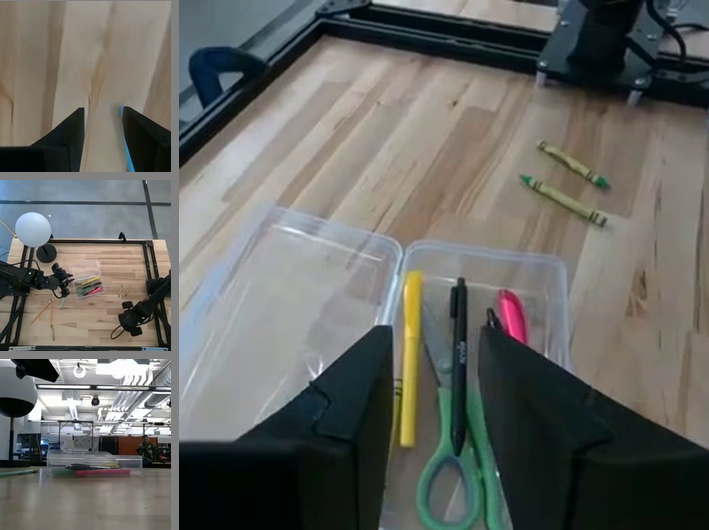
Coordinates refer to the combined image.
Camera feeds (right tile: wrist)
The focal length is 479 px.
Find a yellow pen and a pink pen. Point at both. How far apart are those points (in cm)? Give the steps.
Yellow pen: pixel (407, 353), depth ≈ 35.8 cm
Pink pen: pixel (512, 315), depth ≈ 37.9 cm
Difference in the image plane ≈ 8.8 cm
Depth difference = 37.9 - 35.8 = 2.1 cm
Straight-line distance = √(difference in the image plane² + depth difference²) = √(8.8² + 2.1²) = 9.0 cm
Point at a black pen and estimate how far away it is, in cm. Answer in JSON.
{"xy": [461, 346], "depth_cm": 36.4}
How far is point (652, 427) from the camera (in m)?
0.062
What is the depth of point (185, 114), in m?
2.251
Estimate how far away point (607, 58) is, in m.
0.563
